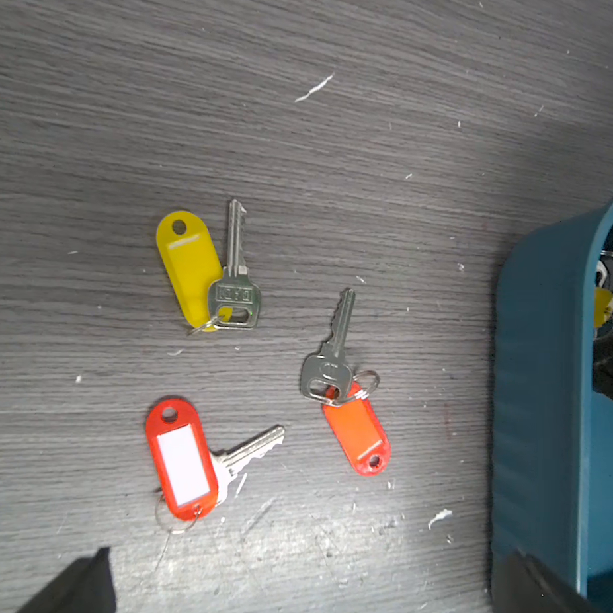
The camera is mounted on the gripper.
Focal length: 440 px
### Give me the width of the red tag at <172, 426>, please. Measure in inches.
Around 0.9 in.

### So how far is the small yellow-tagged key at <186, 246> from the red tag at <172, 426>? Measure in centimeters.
Around 7.1 cm.

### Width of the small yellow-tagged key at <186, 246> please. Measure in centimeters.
Around 2.2 cm.

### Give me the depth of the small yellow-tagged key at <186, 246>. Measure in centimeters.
Around 18.6 cm.

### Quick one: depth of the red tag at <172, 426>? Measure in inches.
Around 7.3 in.

